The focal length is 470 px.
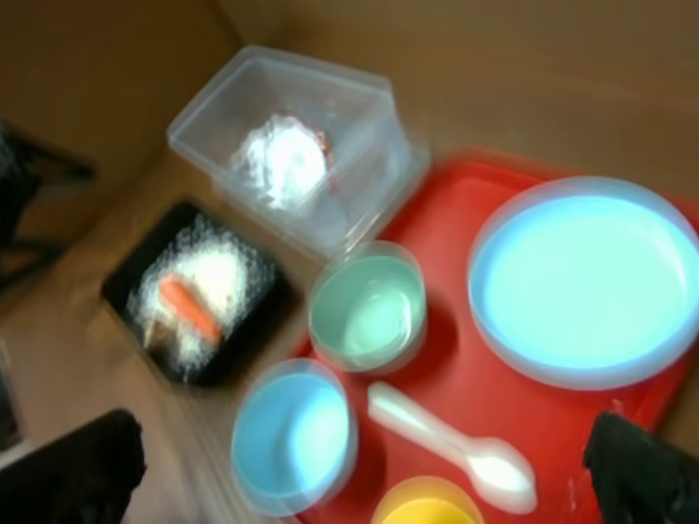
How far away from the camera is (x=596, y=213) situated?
0.43 m

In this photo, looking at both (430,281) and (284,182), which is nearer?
(430,281)

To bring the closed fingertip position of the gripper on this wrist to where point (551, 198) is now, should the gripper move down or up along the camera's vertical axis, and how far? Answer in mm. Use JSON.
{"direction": "up", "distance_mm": 96}

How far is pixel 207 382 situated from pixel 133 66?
0.56m

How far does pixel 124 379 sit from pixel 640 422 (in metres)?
0.57

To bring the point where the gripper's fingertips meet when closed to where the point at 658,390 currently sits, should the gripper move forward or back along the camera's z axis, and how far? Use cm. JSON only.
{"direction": "forward", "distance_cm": 24.3}

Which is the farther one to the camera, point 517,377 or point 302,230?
point 302,230

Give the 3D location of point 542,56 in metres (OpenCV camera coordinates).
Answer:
(0.237, -0.252, 0.567)

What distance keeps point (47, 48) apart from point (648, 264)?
2.723 ft

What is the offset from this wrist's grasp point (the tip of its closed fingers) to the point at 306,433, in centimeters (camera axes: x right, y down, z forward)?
(-4.3, 12.8, 35.5)

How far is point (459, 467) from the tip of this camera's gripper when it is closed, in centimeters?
32.4

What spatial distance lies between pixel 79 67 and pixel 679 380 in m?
0.87

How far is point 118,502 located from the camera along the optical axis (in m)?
0.09

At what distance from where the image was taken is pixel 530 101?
0.54 metres

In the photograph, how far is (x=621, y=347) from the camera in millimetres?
365

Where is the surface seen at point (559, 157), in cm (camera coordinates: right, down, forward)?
(22.0, -10.9, 48.5)

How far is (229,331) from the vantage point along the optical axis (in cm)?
51.7

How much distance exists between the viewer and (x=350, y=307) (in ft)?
1.60

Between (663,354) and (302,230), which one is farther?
(302,230)

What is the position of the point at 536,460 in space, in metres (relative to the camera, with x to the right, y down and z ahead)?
(0.143, 0.152, 0.356)

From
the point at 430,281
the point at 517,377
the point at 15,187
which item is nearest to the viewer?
the point at 15,187

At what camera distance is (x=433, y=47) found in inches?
26.35

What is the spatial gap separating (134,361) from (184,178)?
1.036 ft

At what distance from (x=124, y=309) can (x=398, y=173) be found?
0.43 metres

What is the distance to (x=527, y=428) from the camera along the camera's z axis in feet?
1.21

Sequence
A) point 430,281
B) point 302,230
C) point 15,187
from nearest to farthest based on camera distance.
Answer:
point 15,187 < point 430,281 < point 302,230

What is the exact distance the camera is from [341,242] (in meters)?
0.55
